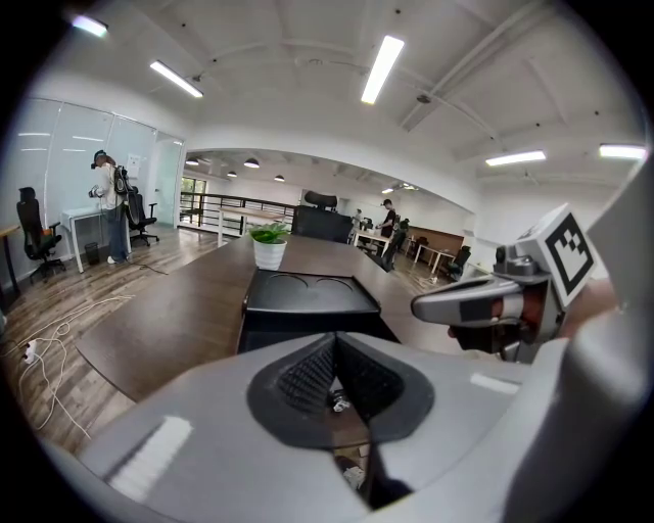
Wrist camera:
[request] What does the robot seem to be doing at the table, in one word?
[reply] Manipulation
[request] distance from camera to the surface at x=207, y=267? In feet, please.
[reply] 1.3ft
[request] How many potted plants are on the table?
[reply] Just one
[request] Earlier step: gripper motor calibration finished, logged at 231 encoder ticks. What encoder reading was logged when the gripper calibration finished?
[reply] It was logged at 231 encoder ticks.
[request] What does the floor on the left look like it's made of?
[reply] It looks like wood or wood-effect planks.
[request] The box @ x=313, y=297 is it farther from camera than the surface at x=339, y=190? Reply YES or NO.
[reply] NO
